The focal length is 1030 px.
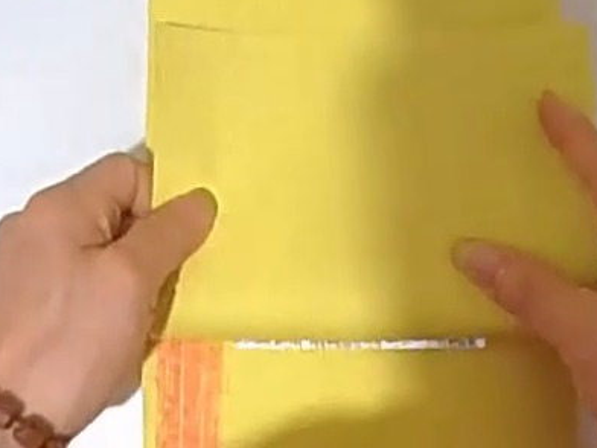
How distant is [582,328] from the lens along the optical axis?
0.316 m

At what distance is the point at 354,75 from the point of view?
0.375m

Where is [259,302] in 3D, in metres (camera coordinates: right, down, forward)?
(-0.013, 0.027, 0.356)

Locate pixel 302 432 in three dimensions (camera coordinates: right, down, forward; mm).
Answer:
(1, 74, 369)

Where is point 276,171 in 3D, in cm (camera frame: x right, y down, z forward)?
(-0.8, -1.9, 36.8)

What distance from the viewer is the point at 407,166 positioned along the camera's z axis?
36.5 cm

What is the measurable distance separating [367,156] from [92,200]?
0.099 m

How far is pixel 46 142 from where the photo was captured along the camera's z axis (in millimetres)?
497

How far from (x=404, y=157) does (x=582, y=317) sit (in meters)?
0.086

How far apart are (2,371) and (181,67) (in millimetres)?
134

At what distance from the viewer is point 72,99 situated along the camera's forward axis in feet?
1.620

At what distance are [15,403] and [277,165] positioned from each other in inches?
4.96

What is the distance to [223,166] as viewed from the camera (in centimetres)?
36.9

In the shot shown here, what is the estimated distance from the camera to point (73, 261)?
1.021ft

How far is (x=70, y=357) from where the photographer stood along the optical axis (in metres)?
0.304

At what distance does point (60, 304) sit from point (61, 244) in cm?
1.8

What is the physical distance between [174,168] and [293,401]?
9.3cm

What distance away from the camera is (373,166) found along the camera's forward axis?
36.7cm
